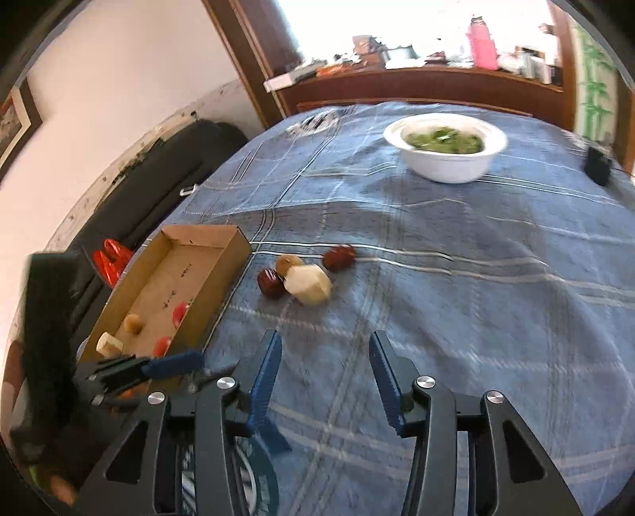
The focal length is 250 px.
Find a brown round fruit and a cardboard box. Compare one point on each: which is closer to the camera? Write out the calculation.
Brown round fruit: at (270, 283), depth ≈ 21.5 cm
Cardboard box: at (190, 264), depth ≈ 30.0 cm
Comparison: 21.5 < 30.0
Closer to the camera: brown round fruit
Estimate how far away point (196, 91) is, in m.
1.032
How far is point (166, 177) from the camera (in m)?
0.955
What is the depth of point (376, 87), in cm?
62.2
